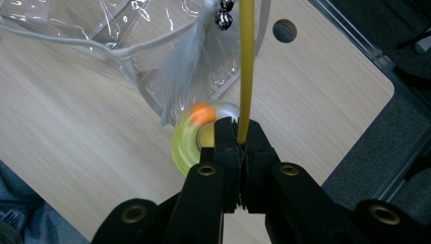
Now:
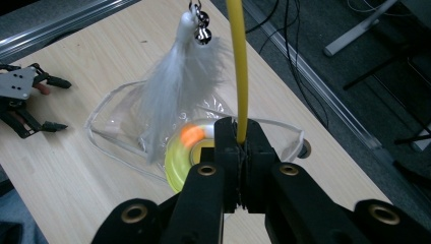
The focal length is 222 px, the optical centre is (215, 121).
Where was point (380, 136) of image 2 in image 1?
[381, 43]
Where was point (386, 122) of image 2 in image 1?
[388, 26]
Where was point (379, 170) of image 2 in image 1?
hidden
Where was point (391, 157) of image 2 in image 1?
[392, 63]
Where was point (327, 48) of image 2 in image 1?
out of view
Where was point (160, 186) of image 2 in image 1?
[122, 91]
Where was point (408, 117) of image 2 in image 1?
[412, 16]
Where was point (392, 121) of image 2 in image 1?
[394, 24]
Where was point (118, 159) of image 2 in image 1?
[66, 66]
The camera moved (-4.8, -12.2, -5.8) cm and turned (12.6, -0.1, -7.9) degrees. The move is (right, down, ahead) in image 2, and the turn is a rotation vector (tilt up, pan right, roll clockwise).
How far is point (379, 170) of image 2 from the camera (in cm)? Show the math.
Same point in image 1: hidden, so can't triangulate
Estimated depth ~ 124.0 cm
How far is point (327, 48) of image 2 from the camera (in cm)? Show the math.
Same point in image 1: out of view, so can't triangulate
Estimated depth ~ 136.9 cm
